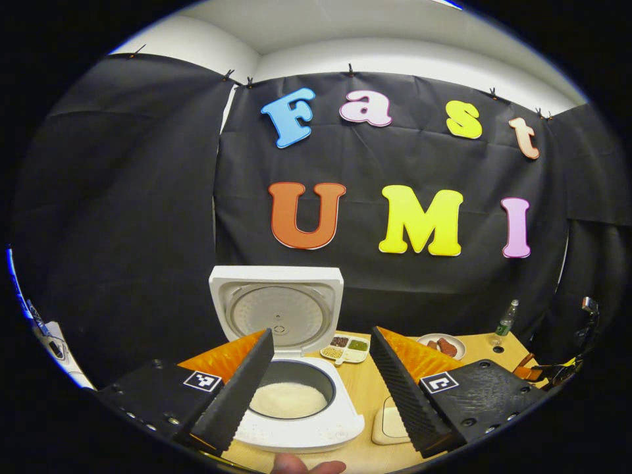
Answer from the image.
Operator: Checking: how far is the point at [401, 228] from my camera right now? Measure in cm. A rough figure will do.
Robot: 72 centimeters
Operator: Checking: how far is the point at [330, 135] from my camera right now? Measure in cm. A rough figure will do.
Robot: 77 centimeters
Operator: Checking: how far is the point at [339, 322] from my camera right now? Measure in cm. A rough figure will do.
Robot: 77 centimeters
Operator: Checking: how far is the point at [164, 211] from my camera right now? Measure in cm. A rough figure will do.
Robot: 61 centimeters
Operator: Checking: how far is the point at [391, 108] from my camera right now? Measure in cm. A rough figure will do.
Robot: 69 centimeters
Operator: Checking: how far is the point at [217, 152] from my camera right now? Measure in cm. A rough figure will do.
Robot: 82 centimeters
